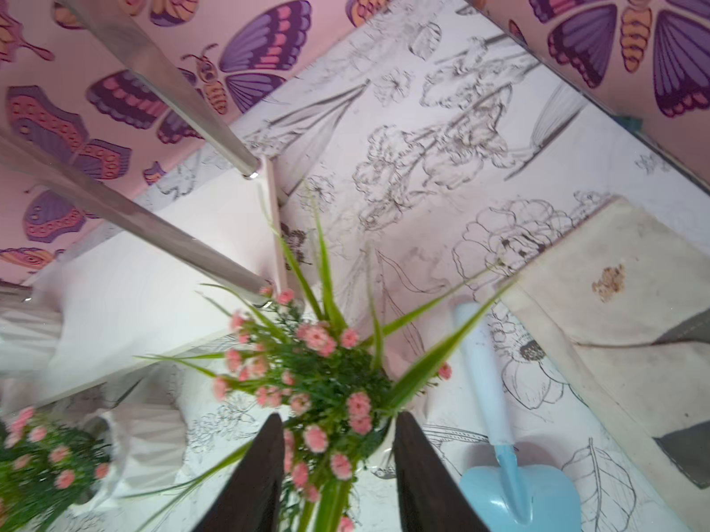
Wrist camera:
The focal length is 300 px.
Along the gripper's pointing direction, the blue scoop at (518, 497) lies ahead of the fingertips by 0.05 m.
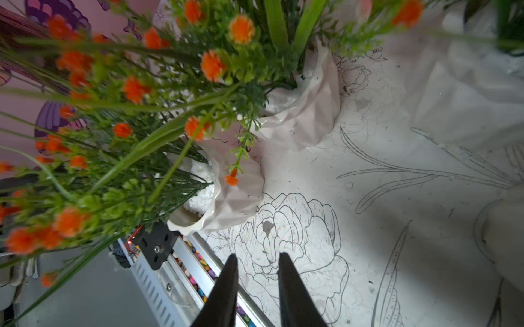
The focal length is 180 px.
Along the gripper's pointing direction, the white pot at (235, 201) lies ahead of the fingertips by 0.07 m.
